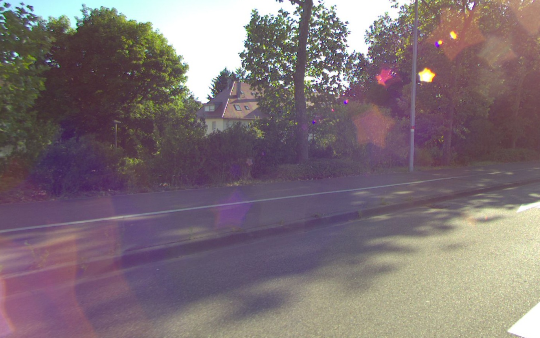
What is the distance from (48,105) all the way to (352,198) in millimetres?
28447

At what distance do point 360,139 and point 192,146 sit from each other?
6.84 metres

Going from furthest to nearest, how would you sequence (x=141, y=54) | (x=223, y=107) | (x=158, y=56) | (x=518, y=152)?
(x=223, y=107)
(x=158, y=56)
(x=141, y=54)
(x=518, y=152)

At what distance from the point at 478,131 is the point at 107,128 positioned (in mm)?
25536

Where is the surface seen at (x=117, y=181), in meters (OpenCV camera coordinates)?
(-3.60, 0.27, 9.34)

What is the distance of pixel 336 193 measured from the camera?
9287 mm

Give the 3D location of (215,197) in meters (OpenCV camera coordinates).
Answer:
(-1.11, 0.56, 8.05)

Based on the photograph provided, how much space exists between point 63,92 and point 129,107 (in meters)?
4.70

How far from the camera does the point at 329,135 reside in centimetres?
1584

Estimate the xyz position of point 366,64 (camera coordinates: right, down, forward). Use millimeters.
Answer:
(11992, -12474, 47581)

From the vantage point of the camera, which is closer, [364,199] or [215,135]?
[364,199]

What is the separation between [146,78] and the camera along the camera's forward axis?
33.2m

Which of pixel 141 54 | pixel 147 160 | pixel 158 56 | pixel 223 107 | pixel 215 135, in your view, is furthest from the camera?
pixel 223 107

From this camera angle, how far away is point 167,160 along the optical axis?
35.2 ft

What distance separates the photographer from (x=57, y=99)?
3085cm

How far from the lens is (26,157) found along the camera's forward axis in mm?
8749

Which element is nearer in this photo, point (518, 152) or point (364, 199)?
point (364, 199)

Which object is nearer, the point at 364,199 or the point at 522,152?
the point at 364,199

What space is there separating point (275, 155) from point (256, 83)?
9.04ft

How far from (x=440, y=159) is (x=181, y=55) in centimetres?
2049

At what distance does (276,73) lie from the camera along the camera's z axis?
12.5 meters

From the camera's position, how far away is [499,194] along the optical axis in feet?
35.1

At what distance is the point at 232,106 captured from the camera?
208 ft
